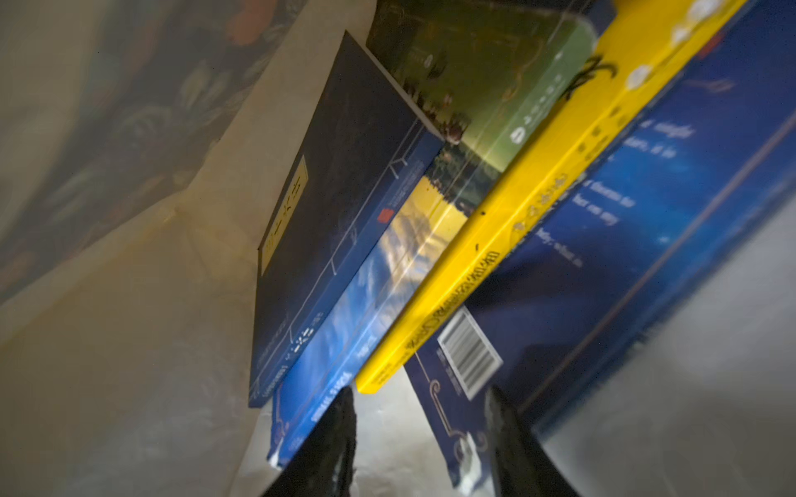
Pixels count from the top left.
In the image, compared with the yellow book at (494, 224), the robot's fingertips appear lower.
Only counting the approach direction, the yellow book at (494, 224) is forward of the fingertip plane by 0.019 meters.
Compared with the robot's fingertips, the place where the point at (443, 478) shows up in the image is lower.
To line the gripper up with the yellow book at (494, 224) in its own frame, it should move 0.026 meters right and 0.053 meters up.
